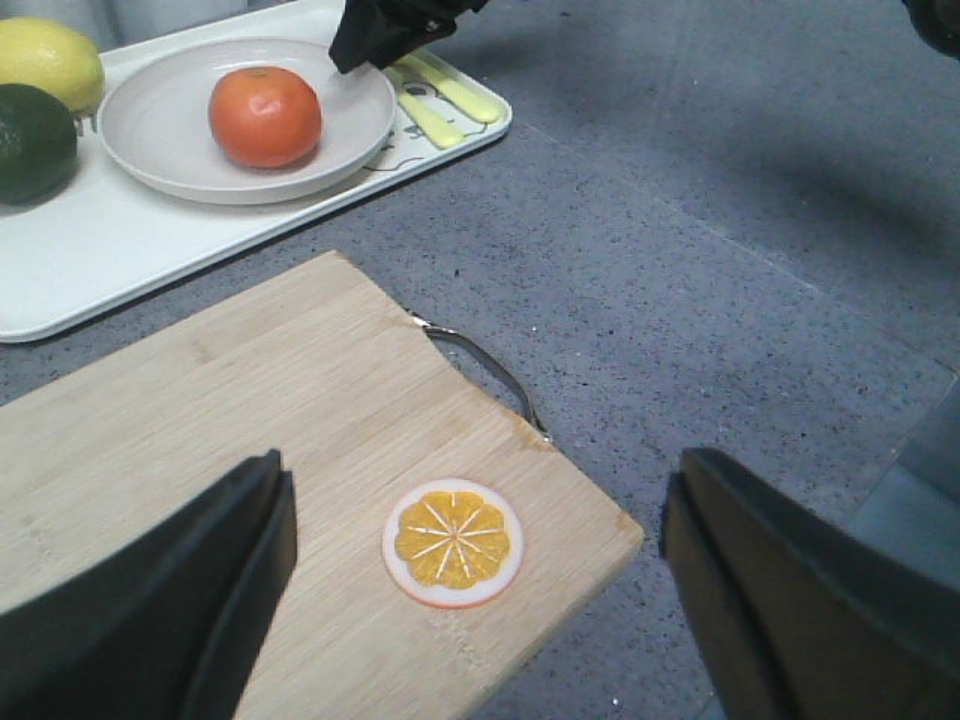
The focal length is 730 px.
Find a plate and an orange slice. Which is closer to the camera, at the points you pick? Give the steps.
Plate: at (152, 119), depth: about 54.1 cm
Orange slice: at (452, 533), depth: about 31.0 cm
Compare the depths: 31.0 < 54.1
Closer: orange slice
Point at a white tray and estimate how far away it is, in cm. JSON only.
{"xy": [105, 243], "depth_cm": 44.7}
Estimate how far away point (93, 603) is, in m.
0.07
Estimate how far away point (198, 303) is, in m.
0.42
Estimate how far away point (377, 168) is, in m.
0.51
